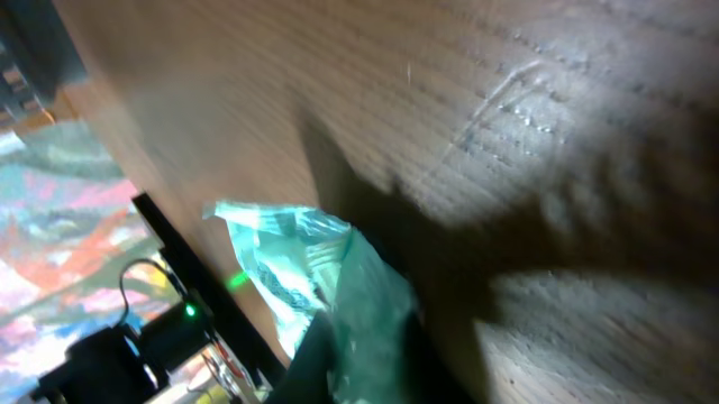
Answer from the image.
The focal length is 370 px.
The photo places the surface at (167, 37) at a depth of 6 inches.
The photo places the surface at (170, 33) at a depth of 6 inches.
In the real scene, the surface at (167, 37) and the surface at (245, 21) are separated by 3 inches, point to point.
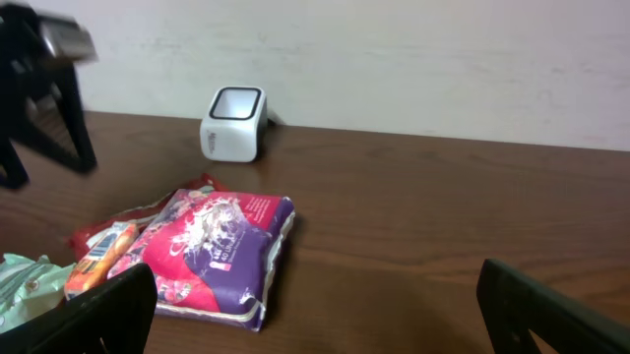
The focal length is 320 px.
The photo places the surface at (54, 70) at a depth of 8 inches.
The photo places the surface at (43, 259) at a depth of 11 inches.
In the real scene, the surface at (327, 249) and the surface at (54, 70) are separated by 11 inches, point to point.
